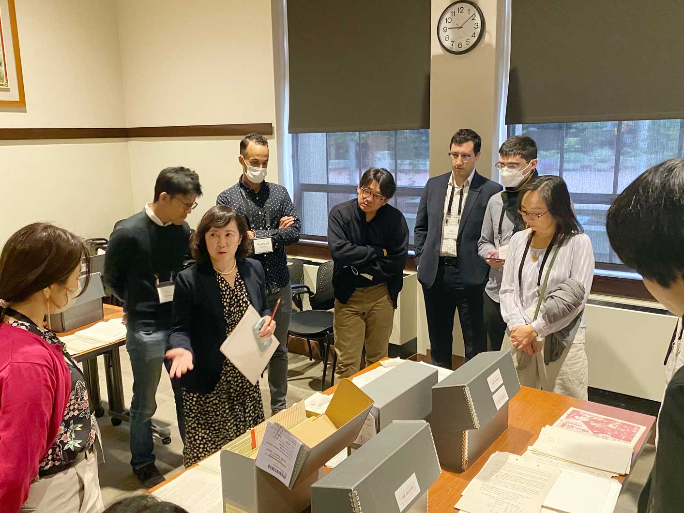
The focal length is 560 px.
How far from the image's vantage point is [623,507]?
8.37 ft

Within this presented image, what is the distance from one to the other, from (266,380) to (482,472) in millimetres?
2728

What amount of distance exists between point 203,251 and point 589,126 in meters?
2.63

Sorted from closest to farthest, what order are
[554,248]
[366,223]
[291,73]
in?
[554,248], [366,223], [291,73]

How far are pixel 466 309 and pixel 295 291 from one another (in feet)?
4.40

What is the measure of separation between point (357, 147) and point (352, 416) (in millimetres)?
3278

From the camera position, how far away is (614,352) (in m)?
3.33

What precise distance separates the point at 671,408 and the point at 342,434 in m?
0.81

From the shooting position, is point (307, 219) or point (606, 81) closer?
point (606, 81)

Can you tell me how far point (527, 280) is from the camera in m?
2.43

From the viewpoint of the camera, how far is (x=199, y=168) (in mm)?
5088

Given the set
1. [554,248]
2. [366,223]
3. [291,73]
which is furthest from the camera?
[291,73]

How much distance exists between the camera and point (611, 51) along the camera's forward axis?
3282 millimetres

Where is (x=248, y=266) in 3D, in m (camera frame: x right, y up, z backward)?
(-0.38, -0.04, -2.26)

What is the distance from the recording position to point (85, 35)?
5.15 metres

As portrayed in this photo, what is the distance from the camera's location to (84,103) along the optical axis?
5.20 metres

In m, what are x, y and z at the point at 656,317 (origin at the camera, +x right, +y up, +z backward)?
(1.76, -0.34, -3.16)

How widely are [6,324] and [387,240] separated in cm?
217

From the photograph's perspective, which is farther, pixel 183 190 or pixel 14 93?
pixel 14 93

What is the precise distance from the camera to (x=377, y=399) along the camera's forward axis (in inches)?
63.2

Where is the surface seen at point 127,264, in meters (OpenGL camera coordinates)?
(-0.96, -0.04, -2.49)

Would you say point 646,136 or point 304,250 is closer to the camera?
point 646,136

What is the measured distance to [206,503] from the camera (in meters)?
1.52
